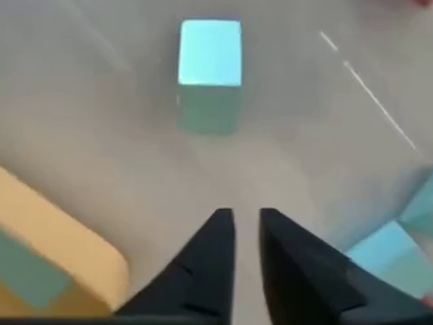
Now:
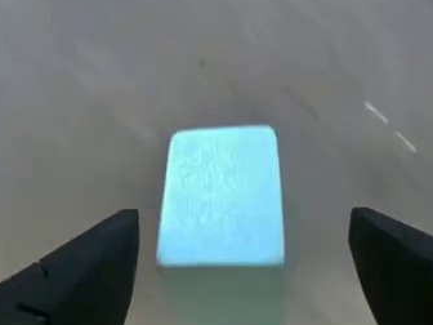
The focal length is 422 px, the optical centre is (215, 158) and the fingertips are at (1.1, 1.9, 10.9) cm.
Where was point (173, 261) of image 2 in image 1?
[185, 82]
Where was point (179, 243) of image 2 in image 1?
[188, 74]
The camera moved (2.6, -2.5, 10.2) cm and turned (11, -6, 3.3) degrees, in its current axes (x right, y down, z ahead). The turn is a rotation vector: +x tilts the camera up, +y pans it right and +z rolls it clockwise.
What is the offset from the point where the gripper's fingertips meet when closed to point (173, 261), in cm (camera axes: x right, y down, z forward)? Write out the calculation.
In image 1: (185, 82)
Lens distortion: small
Without the rotation = (185, 82) rotated by (-11, 6, -3.3) degrees = (228, 164)
Parallax in y = 164 - 261 = -97 px
Pixels from centre = 164 - 158 = 6 px
Depth = (focal length · move down - pixels from centre · move ahead) / parallax = (422 · (-2.5) - 6 · 10.2) / (-97) = (-1055 - 61.2) / (-97) = -1116.2 / (-97) = 11.5 cm
Right of the camera = (x - centre x) · depth / focal length = (173 - 215) · 11.5 / 422 = -1.1 cm
Down from the camera = (y - centre y) · depth / focal length = (261 - 158) · 11.5 / 422 = 2.8 cm
From the fingertips = (right, down, depth) - fingertips = (-1.1, 2.8, 11.5) - (1.1, 1.9, 10.9) = (-2.2, 0.9, 0.6) cm
Between the fingers? maybe
